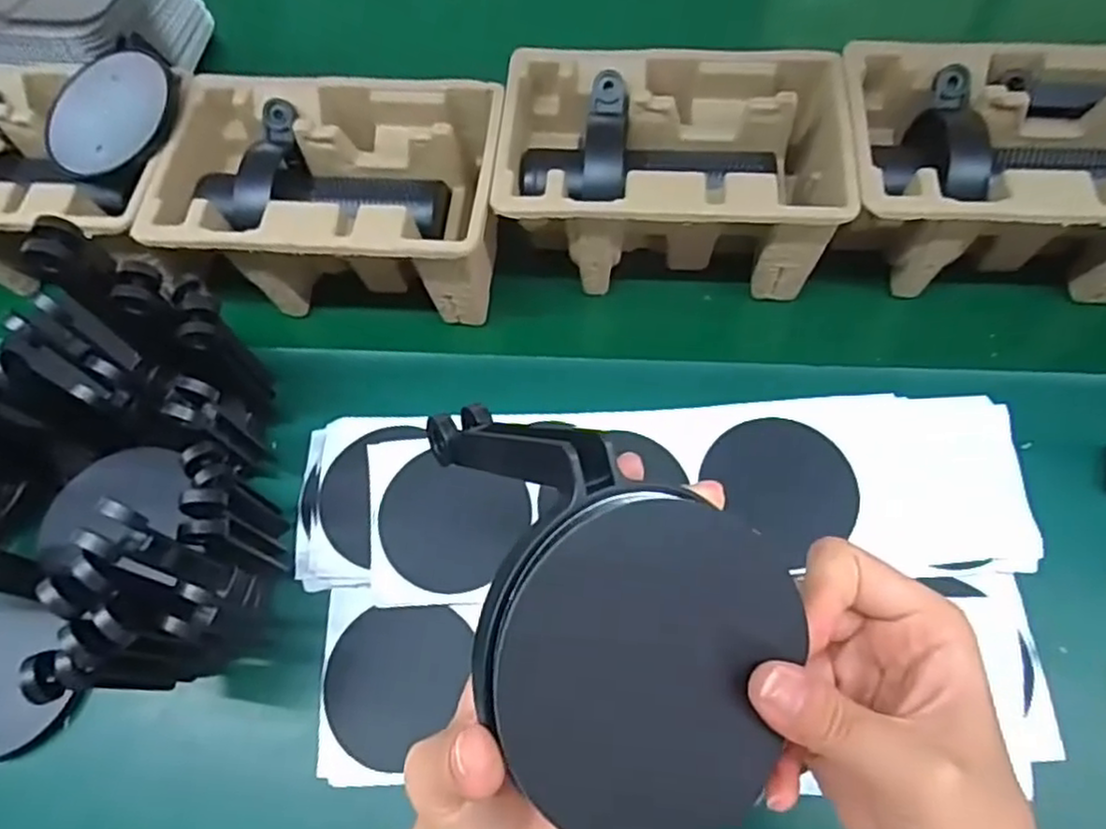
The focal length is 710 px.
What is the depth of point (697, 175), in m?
0.45
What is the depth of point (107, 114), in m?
0.48
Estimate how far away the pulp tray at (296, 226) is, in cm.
50.6
